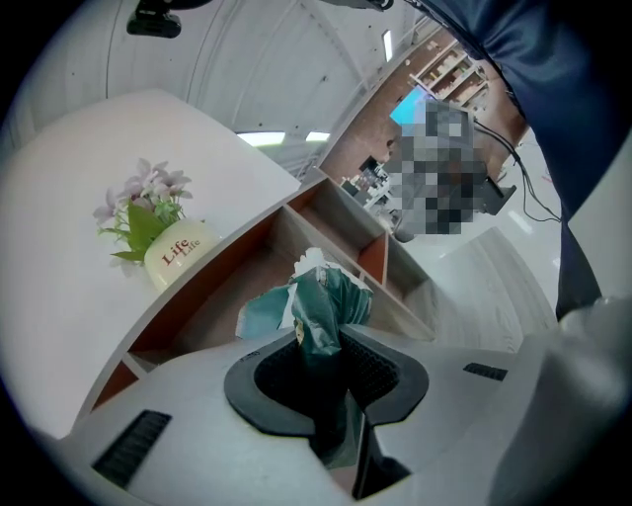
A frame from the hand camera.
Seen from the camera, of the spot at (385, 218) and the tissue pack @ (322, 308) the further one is the spot at (385, 218).
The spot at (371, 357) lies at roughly 7.1 cm from the camera.
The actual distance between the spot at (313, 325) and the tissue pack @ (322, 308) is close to 1.4 cm.
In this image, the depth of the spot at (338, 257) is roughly 30.1 cm.
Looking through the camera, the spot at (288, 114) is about 212.2 cm away.
